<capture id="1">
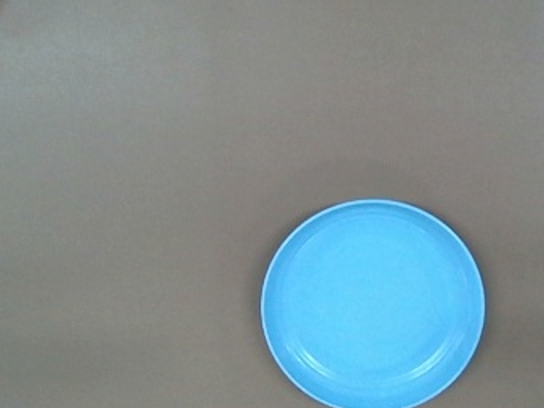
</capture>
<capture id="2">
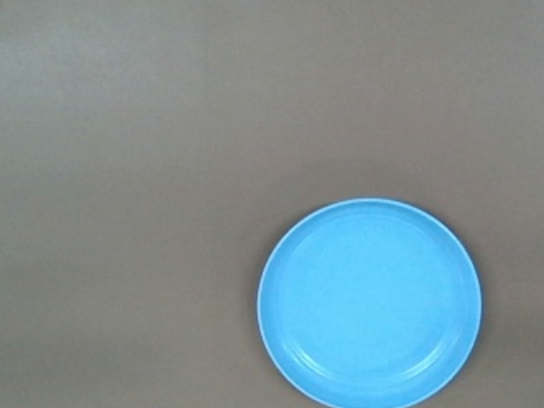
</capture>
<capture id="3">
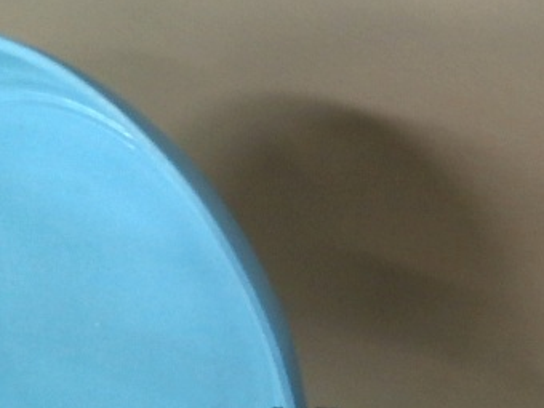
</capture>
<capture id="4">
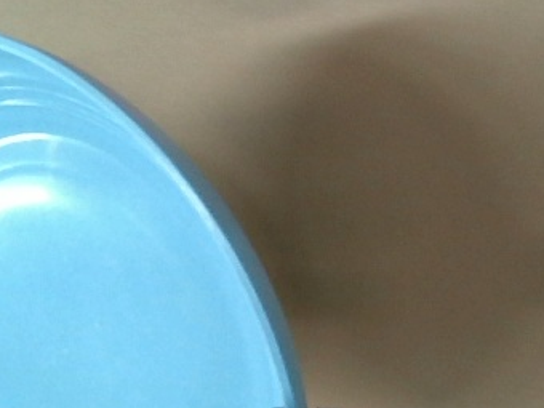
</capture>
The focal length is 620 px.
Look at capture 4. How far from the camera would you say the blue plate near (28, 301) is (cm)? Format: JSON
{"value_cm": 21.4}
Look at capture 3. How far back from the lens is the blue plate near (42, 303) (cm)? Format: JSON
{"value_cm": 19.8}
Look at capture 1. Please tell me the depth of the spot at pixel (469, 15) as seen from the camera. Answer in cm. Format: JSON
{"value_cm": 51.5}
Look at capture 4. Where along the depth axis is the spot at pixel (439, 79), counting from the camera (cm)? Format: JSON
{"value_cm": 26.5}
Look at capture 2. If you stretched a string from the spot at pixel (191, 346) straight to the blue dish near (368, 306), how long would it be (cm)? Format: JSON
{"value_cm": 17.2}
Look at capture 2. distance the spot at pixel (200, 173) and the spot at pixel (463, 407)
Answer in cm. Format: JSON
{"value_cm": 32.7}
